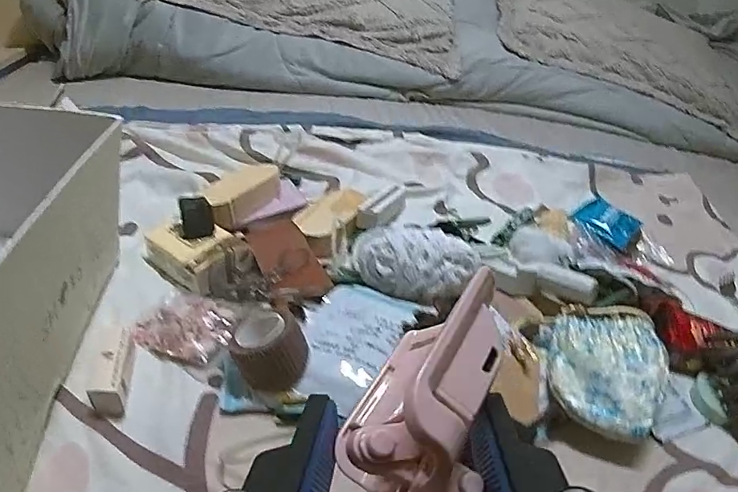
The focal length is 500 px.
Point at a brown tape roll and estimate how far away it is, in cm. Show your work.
Pixel: (268, 344)
Edges: (238, 367), (302, 334)
Span in the image = √((302 − 238)² + (367 − 334)²) = 72 px
Actual span ≈ 3.9 cm
Distance = focal length × actual span / span in the image = 500 × 3.9 / 72 = 27.1 cm
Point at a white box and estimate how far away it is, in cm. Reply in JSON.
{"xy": [50, 210], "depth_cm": 19.1}
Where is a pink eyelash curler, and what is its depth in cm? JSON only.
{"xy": [402, 442], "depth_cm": 9.2}
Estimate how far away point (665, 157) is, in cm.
85.3
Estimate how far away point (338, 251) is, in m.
0.39
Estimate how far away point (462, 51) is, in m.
0.83
